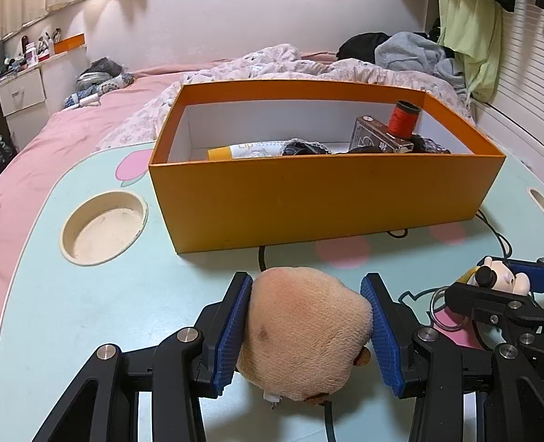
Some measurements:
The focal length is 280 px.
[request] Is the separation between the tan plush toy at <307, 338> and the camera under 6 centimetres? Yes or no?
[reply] no
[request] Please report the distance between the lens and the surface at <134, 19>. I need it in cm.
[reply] 104.5 centimetres
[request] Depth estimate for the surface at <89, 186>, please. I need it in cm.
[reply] 22.3 centimetres
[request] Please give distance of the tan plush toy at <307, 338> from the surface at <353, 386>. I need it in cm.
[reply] 5.5 centimetres
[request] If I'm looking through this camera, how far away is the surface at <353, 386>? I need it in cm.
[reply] 11.7 centimetres
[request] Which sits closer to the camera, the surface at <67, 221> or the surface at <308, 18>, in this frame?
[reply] the surface at <67, 221>
